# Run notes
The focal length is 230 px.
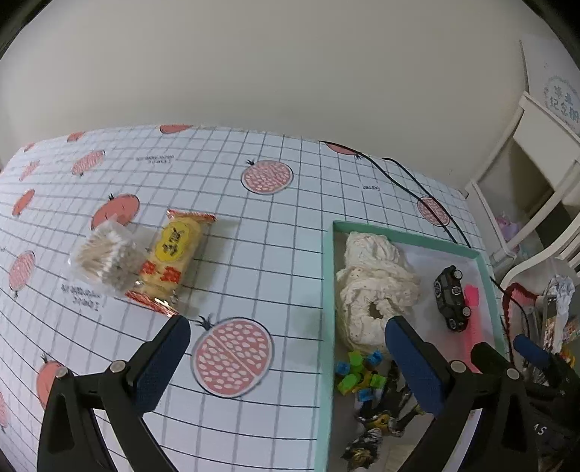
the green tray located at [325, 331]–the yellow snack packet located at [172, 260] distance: 14.1 cm
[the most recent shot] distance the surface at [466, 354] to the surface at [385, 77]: 41.9 cm
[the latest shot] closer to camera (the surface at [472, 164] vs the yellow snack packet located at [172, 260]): the yellow snack packet located at [172, 260]
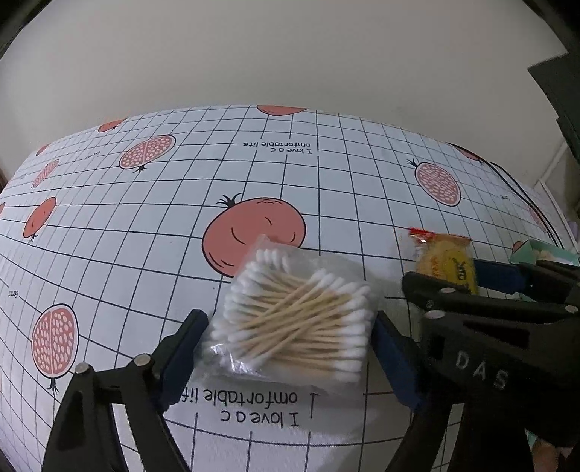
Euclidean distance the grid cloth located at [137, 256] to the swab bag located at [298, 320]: 12.4 cm
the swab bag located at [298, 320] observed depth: 9.7 cm
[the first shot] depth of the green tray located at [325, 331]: 17.3 cm
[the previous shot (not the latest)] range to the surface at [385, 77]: 29.9 cm
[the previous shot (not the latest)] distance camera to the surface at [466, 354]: 17.6 cm
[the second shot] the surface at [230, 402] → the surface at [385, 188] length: 20.0 cm
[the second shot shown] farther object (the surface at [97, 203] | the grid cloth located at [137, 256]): the surface at [97, 203]
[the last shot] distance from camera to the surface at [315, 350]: 8.9 cm
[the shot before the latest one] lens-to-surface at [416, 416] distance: 14.3 cm
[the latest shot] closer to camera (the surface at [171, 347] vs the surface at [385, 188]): the surface at [171, 347]
